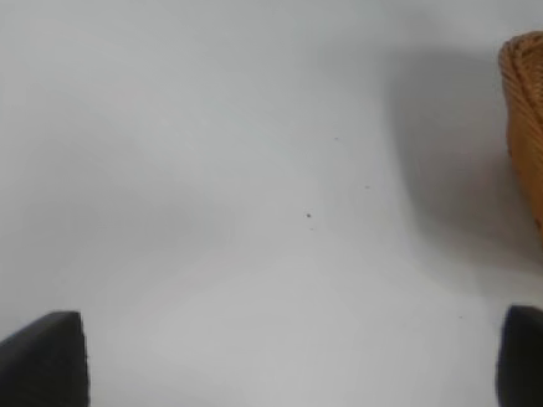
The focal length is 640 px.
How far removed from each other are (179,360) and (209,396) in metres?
0.03

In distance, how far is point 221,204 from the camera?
46.0 cm

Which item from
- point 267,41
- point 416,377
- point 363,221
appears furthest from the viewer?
point 267,41

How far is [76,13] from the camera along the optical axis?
1.941 feet

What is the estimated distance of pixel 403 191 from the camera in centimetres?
47.2

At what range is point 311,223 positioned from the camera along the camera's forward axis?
17.74 inches

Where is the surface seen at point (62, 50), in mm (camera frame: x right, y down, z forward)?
(-176, -130, 559)

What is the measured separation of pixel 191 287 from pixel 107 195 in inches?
3.92

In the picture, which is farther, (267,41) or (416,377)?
(267,41)

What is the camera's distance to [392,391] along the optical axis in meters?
0.37

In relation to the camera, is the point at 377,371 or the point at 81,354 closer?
the point at 81,354

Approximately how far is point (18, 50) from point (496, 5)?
1.445 feet

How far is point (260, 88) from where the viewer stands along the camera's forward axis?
53.8cm

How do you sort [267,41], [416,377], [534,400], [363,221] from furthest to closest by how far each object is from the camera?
[267,41] > [363,221] > [416,377] > [534,400]

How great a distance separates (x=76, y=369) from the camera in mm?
118

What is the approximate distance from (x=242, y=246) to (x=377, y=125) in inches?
6.29

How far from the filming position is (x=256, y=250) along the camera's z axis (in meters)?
0.43

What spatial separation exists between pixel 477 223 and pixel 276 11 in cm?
28.3

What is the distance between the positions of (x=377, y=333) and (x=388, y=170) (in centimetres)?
13.9

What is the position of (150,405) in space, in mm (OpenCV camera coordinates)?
(-68, 114, 365)

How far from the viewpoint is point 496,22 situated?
0.61m

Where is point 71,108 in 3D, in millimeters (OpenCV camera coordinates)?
(-156, -74, 515)

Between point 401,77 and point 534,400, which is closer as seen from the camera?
point 534,400
